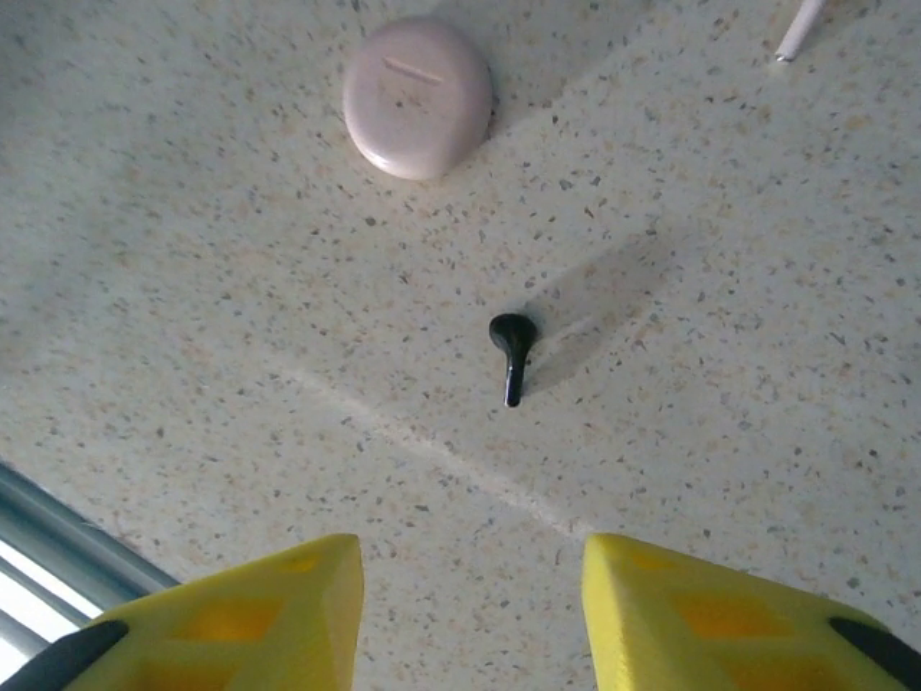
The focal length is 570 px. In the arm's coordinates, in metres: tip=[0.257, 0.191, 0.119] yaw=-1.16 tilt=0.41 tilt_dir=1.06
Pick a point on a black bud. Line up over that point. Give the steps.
Black bud: at (511, 351)
Spot straight below the gripper: (548, 406)
Offset right in the image ≈ -0.012 m
Offset up in the image ≈ 0.020 m
Image right, in the arm's axes = (cos(yaw), sin(yaw)) = (cos(-1.16), sin(-1.16)) = (0.399, -0.917)
Image up, in the arm's axes = (-sin(yaw), cos(yaw)) = (0.917, 0.399)
Move = offset right × image right + offset up × image up = -0.012 × (0.399, -0.917) + 0.020 × (0.917, 0.399) = (0.014, 0.019) m
Target = tip + move = (0.257, 0.191) + (0.014, 0.019) = (0.271, 0.210) m
Length of the move = √(0.014² + 0.019²) = 0.024 m
Lined up before moving (within 0.02 m)? 0.024 ≥ 0.02, so no
